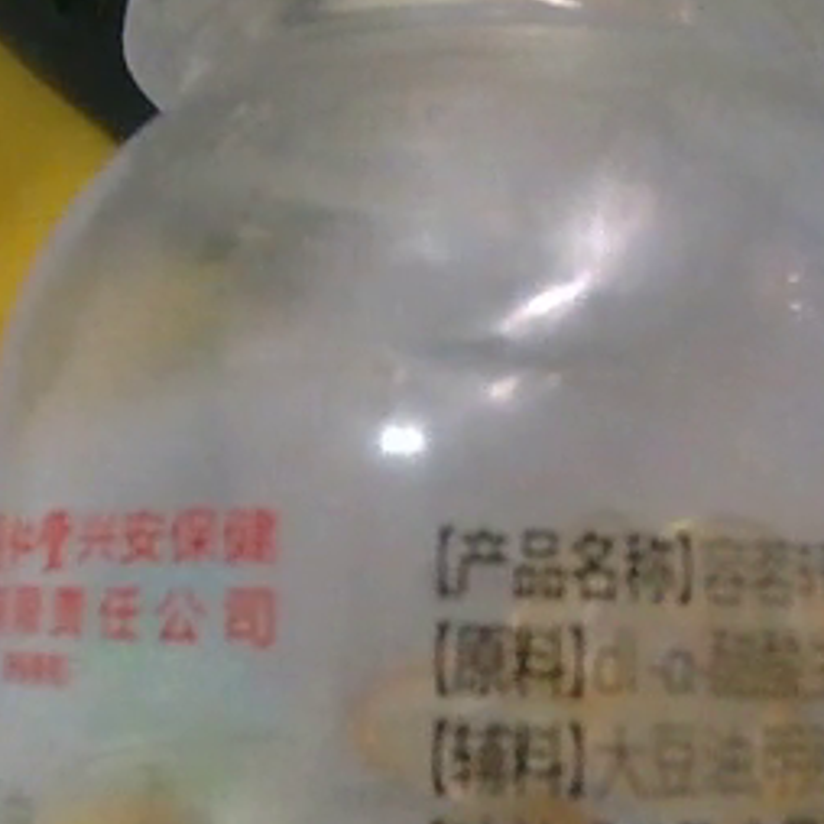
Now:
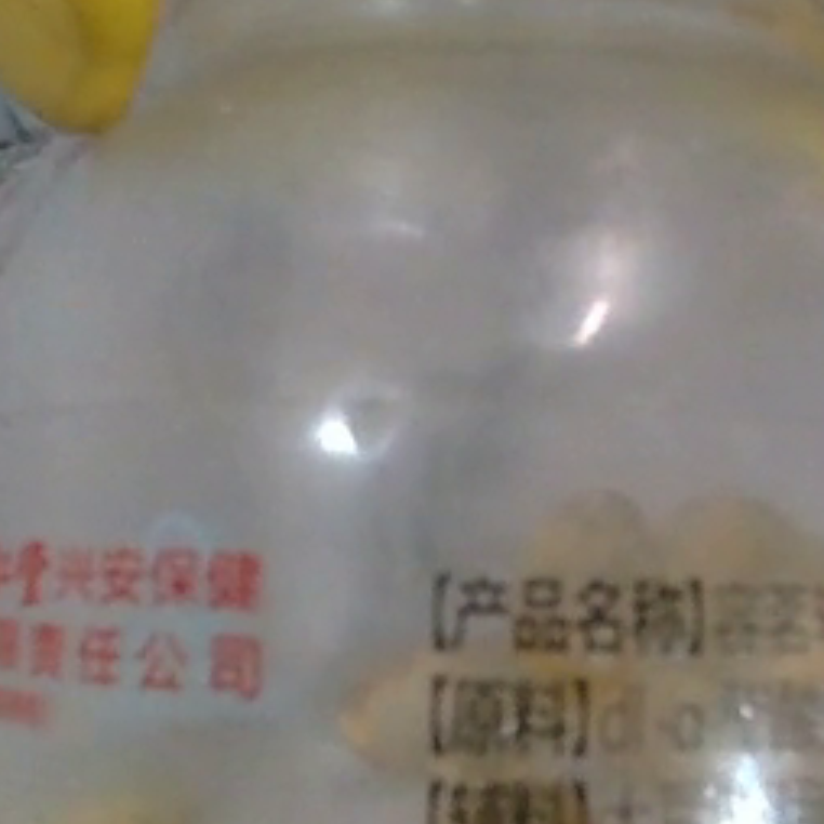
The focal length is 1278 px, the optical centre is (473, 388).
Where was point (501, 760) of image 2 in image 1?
moved
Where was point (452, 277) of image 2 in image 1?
moved
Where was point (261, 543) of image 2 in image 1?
moved
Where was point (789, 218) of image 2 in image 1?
moved
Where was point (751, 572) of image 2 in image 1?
moved
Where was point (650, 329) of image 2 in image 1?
moved
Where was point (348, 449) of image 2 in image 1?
moved
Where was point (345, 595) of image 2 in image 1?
moved
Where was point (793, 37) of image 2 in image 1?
moved
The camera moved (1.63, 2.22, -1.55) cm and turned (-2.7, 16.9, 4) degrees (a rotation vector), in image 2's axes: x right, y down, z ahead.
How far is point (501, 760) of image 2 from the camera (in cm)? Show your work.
Match in image 1: it moved, so can't triangulate
Depth ≈ 4.3 cm
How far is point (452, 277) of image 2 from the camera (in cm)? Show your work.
Match in image 1: it moved, so can't triangulate
Depth ≈ 4.6 cm
